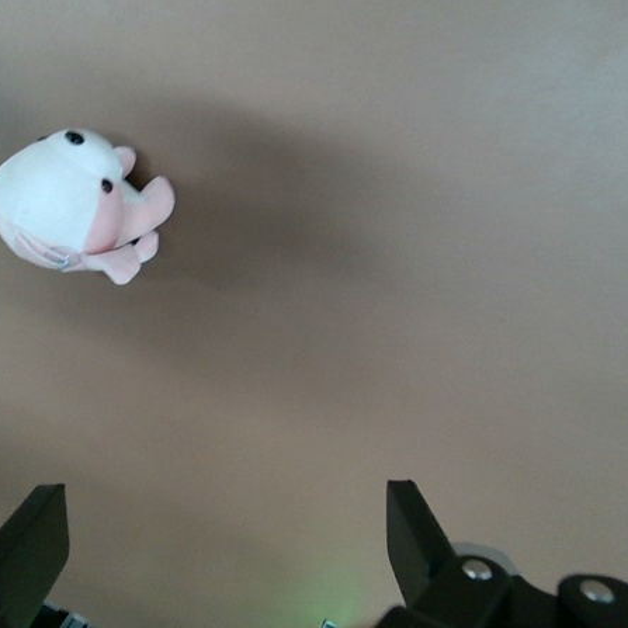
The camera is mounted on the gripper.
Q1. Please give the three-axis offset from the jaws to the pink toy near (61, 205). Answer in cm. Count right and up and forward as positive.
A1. -14, 10, 25

